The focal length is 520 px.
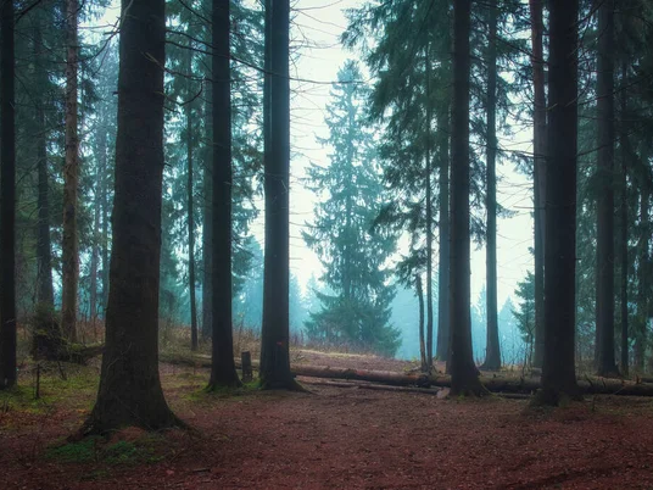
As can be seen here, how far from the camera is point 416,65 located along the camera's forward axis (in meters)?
14.5

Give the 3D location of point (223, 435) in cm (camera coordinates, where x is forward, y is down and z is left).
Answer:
(689, 250, 135)

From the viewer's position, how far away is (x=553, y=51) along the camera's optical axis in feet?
27.6

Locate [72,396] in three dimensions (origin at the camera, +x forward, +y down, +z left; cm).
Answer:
(983, 283, 473)

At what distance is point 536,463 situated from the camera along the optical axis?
557 cm

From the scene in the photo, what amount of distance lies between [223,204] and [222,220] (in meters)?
0.33

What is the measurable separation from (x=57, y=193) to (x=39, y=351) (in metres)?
5.90

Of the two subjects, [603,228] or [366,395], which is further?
[603,228]

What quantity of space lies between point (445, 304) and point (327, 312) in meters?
13.5

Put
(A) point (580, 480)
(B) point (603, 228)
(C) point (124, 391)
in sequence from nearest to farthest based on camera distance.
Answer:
(A) point (580, 480) < (C) point (124, 391) < (B) point (603, 228)

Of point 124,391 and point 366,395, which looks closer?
point 124,391

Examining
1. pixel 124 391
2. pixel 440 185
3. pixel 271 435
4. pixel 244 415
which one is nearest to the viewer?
pixel 124 391

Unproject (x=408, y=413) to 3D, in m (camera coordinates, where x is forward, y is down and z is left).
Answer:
(9.08, 2.94, -1.43)

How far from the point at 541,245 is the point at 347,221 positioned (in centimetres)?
1875

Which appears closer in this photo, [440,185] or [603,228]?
[603,228]

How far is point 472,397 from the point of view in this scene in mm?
10204

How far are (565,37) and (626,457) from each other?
630 cm

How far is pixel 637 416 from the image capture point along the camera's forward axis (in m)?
7.75

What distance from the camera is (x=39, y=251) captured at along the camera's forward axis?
1632 cm

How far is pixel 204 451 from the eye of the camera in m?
6.07

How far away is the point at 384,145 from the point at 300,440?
10242 millimetres

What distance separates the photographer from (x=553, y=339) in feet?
27.1

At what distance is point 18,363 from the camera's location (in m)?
12.0
